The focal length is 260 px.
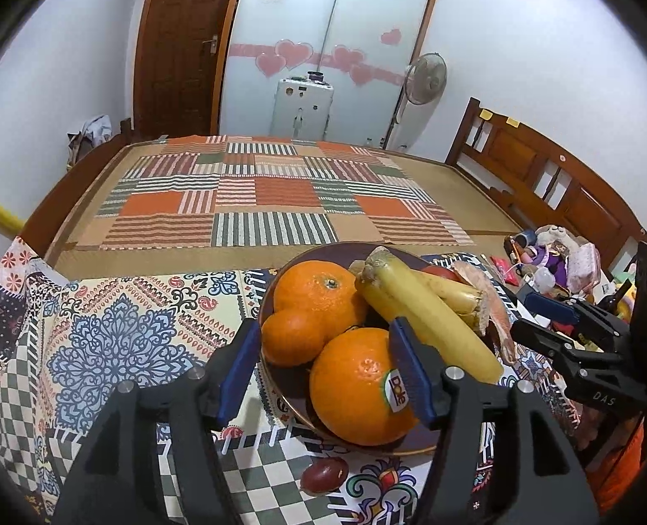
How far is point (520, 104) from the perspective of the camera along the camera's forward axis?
905 millimetres

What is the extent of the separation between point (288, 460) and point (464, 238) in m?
0.842

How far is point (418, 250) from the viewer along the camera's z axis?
0.651 m

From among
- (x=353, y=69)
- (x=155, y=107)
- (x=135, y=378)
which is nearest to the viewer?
(x=135, y=378)

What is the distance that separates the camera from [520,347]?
21.6 centimetres

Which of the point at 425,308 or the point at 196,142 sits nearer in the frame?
the point at 425,308

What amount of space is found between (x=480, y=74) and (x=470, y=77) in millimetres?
93

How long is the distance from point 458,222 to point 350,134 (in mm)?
1501

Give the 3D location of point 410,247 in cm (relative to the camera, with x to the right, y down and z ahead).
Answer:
(23.1, -3.8, 65.3)

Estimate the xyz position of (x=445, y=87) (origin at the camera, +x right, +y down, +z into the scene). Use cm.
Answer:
(89.9, -129.2, 140.9)

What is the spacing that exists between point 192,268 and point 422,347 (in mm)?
467

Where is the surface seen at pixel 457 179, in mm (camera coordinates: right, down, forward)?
(780, -483, 1298)

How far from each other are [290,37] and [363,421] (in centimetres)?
209.3

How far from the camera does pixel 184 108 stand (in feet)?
6.117

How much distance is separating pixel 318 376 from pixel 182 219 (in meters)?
0.571

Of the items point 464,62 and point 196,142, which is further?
point 464,62

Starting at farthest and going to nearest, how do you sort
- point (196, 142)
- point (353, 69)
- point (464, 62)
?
point (353, 69), point (464, 62), point (196, 142)

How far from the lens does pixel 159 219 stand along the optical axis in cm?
53.1

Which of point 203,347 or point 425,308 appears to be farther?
point 203,347

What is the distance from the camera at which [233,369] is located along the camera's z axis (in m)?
0.079

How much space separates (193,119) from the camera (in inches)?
77.45

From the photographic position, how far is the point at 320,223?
646mm

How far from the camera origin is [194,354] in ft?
0.530
